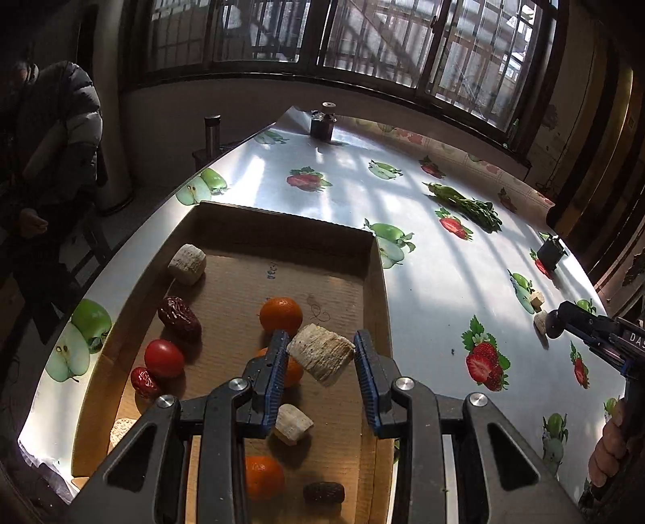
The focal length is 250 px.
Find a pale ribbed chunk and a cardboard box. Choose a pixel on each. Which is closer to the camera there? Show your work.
Pale ribbed chunk: at (321, 354), depth ≈ 10.0 cm
Cardboard box: at (374, 290), depth ≈ 22.4 cm
Comparison: 10.0 < 22.4
Closer to the camera: pale ribbed chunk
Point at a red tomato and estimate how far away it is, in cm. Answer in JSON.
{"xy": [164, 357], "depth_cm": 14.2}
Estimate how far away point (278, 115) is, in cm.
110.5
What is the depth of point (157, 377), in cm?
14.0
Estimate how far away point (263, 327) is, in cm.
18.5
